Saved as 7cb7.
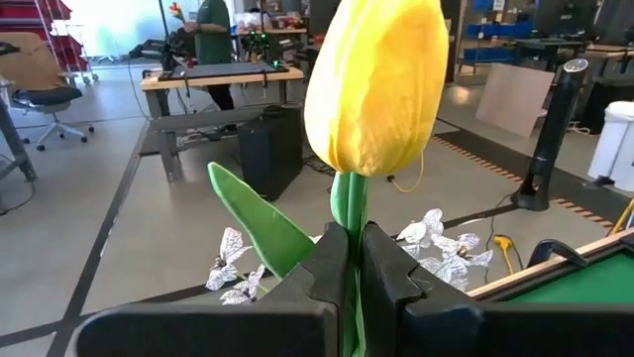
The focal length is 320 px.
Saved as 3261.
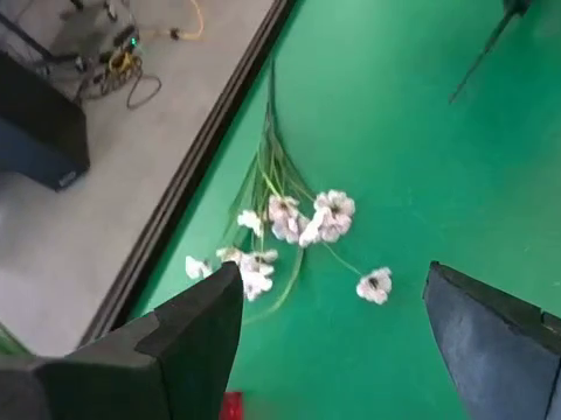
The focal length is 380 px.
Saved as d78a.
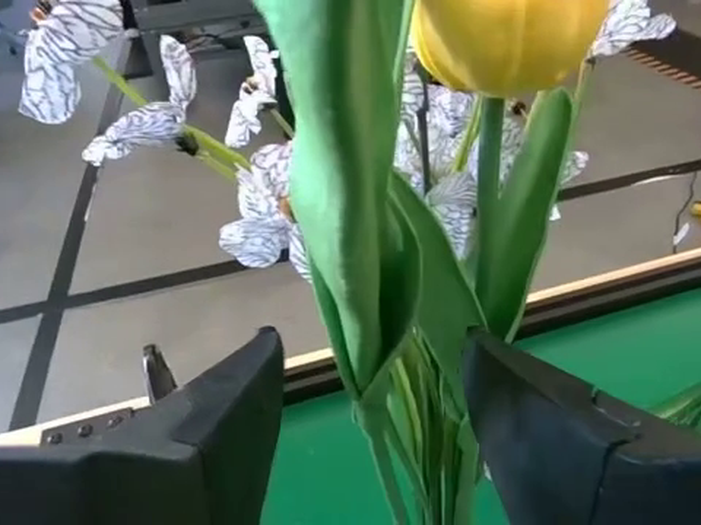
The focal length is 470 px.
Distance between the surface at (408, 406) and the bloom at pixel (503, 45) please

Around 0.1 m

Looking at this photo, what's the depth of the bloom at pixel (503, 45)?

Around 0.1 m

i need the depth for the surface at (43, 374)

Around 1.4 m

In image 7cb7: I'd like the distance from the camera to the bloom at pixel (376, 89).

Around 0.1 m

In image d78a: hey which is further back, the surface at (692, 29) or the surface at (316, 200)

The surface at (692, 29)

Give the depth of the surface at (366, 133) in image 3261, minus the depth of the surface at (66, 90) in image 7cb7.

-3.1 m

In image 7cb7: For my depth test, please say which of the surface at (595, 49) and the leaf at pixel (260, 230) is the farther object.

The surface at (595, 49)

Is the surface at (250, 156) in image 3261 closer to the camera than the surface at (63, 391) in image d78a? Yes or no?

Yes

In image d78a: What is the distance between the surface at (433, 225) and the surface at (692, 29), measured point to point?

Around 4.0 m

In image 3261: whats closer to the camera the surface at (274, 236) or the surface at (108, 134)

The surface at (274, 236)

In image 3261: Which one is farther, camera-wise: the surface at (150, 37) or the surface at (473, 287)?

The surface at (150, 37)

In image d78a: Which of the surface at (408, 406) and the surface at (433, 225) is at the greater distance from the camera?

The surface at (408, 406)

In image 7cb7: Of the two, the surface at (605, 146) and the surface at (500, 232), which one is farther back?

The surface at (605, 146)

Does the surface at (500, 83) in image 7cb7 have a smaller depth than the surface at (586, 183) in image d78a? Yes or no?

No

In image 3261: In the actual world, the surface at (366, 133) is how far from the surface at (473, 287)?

Around 0.3 m

